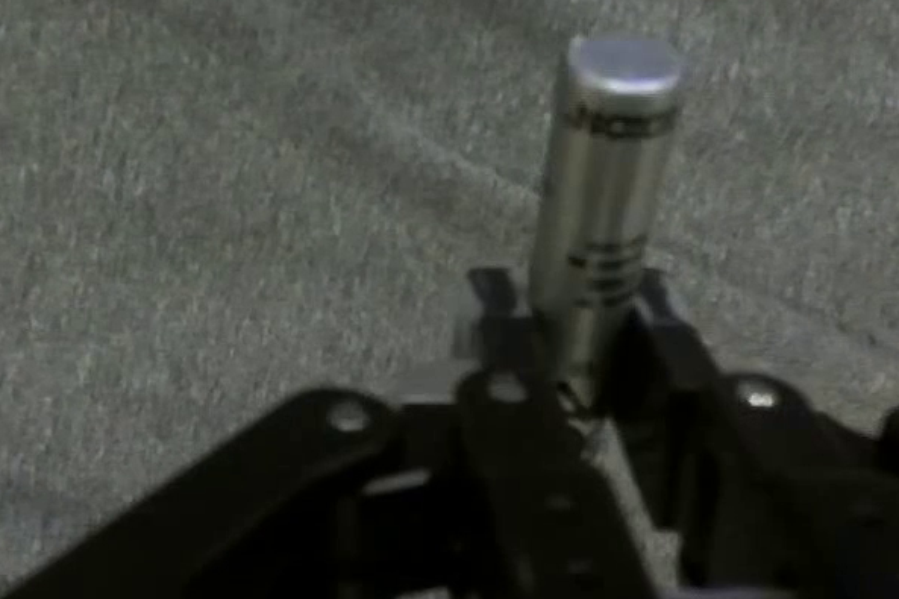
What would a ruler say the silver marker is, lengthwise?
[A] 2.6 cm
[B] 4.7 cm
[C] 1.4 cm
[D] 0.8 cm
[B]
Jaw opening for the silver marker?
1.5 cm
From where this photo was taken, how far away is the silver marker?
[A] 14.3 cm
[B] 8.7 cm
[A]
